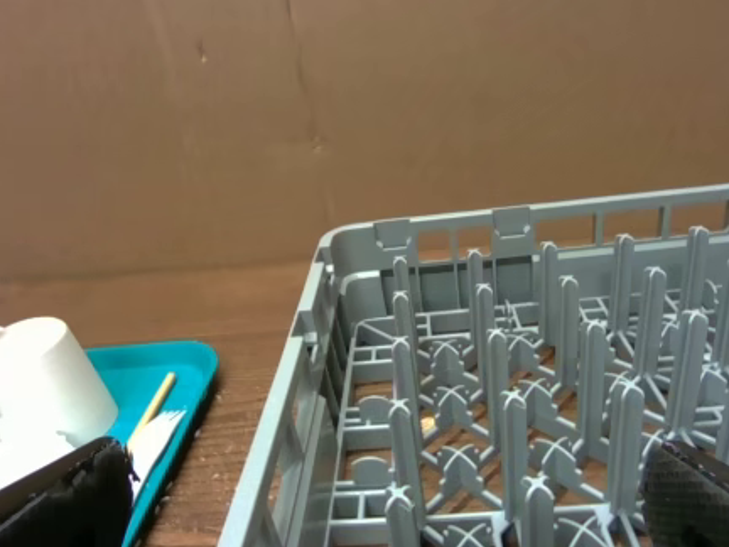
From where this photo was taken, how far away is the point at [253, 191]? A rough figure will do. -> 63 cm, roughly.
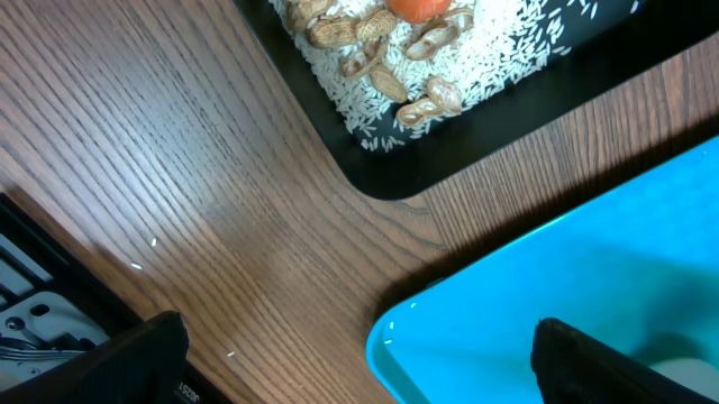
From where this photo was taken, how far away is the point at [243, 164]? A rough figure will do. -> 20 cm, roughly.
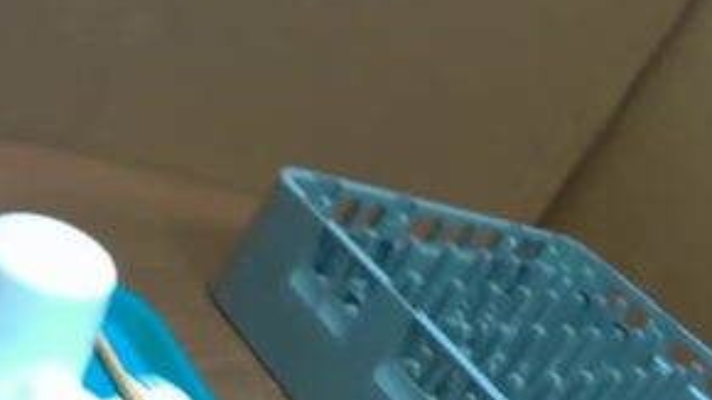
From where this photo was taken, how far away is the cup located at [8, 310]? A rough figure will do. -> 33 cm, roughly.
